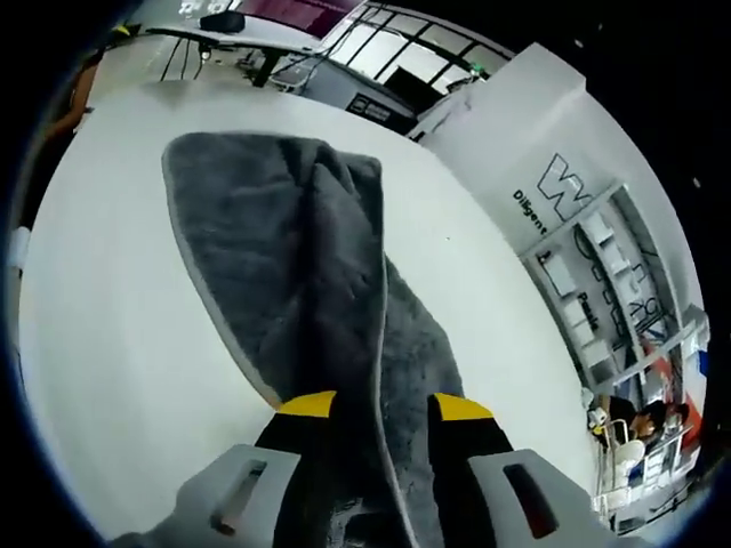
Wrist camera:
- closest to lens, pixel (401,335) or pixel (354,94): Pixel (401,335)
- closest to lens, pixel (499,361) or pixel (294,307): Pixel (294,307)
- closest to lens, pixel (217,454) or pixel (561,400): Pixel (217,454)
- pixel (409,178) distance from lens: 0.507 m
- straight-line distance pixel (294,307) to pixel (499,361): 0.312 m
